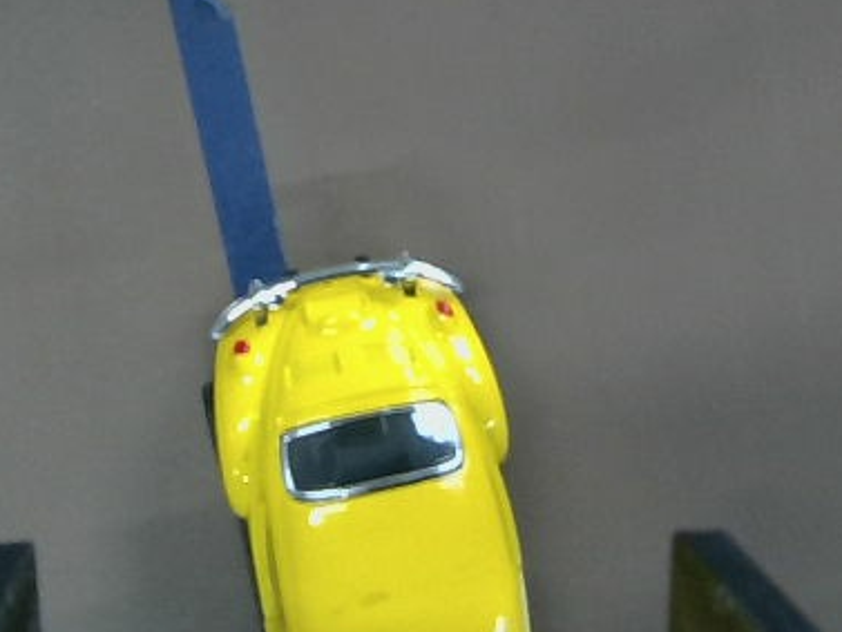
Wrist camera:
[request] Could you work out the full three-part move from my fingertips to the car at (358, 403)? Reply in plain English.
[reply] Looks like 2 millimeters to the right, 24 millimeters up and 3 millimeters forward.
